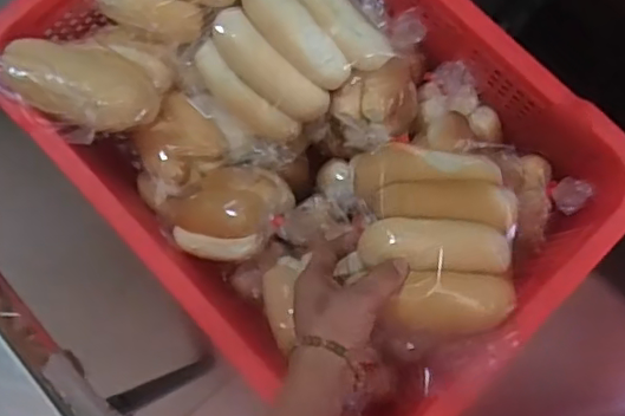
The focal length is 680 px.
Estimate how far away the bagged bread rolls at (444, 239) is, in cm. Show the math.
Endpoints: (433, 148), (433, 339)
True span ≈ 15.6 cm
Span in the image = 339 - 148 = 191 px
Distance from the camera = focal length × true span / span in the image = 680 × 15.6 / 191 = 55.5 cm
